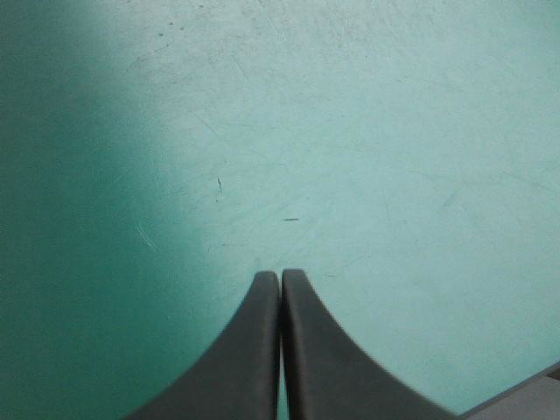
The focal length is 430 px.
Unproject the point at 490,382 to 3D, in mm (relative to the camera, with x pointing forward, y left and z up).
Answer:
(219, -107, -97)

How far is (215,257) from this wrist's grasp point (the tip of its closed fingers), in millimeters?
131

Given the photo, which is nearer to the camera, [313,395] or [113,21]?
[313,395]

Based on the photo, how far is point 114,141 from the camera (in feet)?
0.917

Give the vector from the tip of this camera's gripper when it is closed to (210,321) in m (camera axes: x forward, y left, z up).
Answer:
(0.109, 0.037, -0.039)

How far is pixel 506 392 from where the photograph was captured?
0.710ft

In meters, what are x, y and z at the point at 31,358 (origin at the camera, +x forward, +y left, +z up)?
(0.218, 0.123, -0.085)

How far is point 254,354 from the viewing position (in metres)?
0.077

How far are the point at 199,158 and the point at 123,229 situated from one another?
63mm

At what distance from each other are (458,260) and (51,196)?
9.50 inches

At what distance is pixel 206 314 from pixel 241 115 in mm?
133

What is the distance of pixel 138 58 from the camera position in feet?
1.024

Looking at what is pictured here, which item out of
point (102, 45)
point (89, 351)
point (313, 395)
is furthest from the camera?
point (102, 45)

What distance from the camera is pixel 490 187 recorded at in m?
0.272

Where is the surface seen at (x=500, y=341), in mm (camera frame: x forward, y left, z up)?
(229, -117, -80)

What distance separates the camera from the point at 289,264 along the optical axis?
245mm

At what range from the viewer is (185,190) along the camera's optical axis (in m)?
0.265

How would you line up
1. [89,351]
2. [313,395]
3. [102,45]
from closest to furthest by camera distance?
[313,395], [89,351], [102,45]

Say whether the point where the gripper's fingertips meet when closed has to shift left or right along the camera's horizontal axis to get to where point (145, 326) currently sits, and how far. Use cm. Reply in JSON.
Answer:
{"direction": "left", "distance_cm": 7.0}

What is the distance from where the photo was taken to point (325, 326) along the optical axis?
86mm

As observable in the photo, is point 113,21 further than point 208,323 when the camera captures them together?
Yes

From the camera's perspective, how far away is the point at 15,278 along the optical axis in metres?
0.236

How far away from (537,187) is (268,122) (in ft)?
0.573

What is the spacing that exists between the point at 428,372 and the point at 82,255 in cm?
19.5

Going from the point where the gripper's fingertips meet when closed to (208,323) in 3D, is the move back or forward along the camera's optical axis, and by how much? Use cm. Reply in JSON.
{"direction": "forward", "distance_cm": 10.9}

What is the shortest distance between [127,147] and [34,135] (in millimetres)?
60
